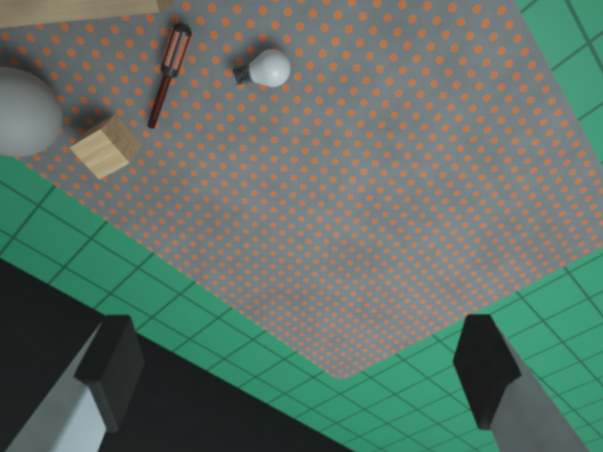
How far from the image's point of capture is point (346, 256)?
1.485 ft

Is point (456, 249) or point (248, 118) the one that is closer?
point (248, 118)

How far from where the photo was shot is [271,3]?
309 mm

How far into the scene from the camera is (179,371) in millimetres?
732

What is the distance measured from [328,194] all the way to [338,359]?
26.3 cm

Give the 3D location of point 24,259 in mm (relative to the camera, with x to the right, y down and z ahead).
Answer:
(-302, 37, 455)

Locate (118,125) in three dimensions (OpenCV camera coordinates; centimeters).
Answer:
(-15.6, -8.6, 35.5)

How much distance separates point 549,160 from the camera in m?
0.384

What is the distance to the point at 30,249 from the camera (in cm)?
44.7

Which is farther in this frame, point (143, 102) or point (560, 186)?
point (560, 186)

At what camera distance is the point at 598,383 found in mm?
593

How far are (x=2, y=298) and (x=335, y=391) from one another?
489 mm

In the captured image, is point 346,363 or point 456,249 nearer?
point 456,249

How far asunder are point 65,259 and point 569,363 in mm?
653

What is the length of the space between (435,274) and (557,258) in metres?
0.132

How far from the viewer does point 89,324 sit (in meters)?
0.657

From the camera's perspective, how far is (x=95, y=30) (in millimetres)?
320

